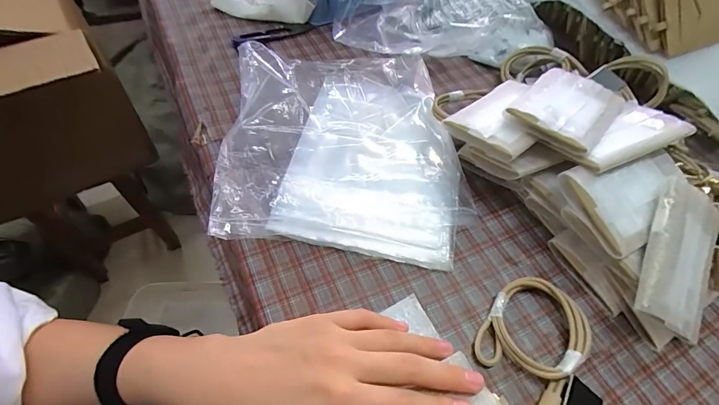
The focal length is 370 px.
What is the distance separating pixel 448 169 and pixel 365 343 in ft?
0.67

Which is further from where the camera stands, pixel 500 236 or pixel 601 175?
pixel 500 236

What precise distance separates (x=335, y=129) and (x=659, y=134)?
0.30m

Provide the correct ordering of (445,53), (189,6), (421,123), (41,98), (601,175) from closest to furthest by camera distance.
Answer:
1. (601,175)
2. (421,123)
3. (445,53)
4. (189,6)
5. (41,98)

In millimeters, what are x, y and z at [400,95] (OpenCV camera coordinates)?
(46, -120, 417)

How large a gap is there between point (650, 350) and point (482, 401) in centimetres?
15.7

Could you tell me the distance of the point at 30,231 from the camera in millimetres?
919

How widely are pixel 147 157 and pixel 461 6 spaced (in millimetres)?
707

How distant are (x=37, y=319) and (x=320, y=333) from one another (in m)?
0.25

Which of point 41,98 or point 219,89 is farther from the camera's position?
point 41,98

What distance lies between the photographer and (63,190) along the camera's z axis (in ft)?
2.63

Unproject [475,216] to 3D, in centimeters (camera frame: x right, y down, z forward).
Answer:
(11.2, 1.3, 35.8)

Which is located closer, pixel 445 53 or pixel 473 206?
pixel 473 206

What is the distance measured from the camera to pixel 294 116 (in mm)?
404

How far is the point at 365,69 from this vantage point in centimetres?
47.2

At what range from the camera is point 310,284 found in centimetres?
30.5

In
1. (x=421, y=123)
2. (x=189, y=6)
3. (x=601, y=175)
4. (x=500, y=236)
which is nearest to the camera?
(x=601, y=175)

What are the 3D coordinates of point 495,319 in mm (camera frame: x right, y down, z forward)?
(108, 93, 295)

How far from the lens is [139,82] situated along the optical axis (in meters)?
1.31

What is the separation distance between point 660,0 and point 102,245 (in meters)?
1.17

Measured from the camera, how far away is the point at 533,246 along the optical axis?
34.6 cm

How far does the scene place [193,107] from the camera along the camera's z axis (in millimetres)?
408

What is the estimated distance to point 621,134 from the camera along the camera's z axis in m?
0.33
